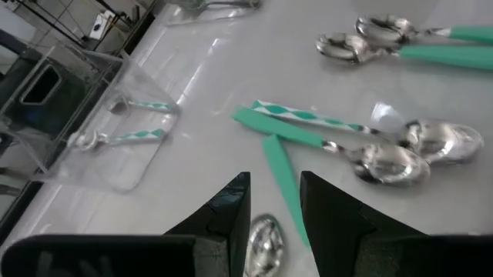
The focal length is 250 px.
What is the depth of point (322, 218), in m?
0.078
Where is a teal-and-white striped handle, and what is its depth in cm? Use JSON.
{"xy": [281, 111], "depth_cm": 26.8}
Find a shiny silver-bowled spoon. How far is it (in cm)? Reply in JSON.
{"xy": [266, 241], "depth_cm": 21.8}
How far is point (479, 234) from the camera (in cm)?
16.6
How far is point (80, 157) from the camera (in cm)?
42.5
